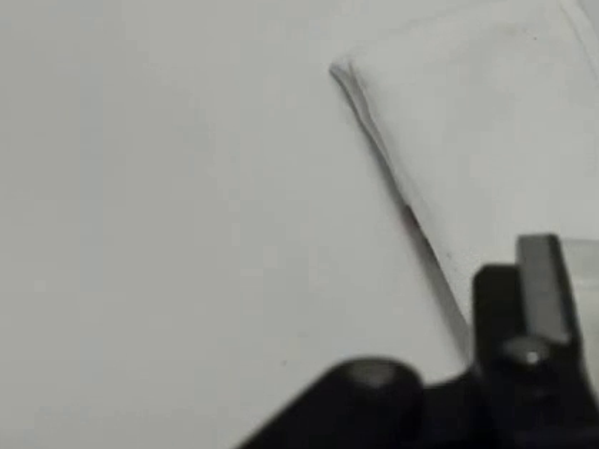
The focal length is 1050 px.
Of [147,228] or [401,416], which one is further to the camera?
[147,228]

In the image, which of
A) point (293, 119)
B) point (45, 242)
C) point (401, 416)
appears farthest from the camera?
point (293, 119)

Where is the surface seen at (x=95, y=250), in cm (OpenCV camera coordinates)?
(-6.5, 0.8, 34.8)

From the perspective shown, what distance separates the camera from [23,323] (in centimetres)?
33.0

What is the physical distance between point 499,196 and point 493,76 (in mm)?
56

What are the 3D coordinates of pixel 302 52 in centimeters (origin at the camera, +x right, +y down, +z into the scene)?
(0.2, -6.8, 41.5)

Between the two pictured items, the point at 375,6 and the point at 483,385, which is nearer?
the point at 483,385

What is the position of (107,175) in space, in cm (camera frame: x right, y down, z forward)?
(-6.3, -1.7, 36.0)

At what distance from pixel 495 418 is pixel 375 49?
0.321 meters

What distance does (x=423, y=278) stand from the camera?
0.403m

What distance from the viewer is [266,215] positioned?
382 millimetres

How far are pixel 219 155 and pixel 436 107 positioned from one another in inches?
3.73

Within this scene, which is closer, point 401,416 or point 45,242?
point 401,416

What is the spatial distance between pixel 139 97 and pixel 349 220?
0.291ft

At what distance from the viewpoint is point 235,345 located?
0.358 m

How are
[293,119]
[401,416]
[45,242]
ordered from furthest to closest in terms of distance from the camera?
[293,119] → [45,242] → [401,416]

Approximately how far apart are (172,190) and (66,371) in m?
0.073

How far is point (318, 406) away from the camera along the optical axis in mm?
118

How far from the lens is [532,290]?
0.479 ft

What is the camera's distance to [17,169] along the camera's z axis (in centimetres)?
34.7

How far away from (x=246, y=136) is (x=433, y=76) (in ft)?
0.285

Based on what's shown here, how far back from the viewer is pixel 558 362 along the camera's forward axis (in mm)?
124

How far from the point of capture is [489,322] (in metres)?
0.145
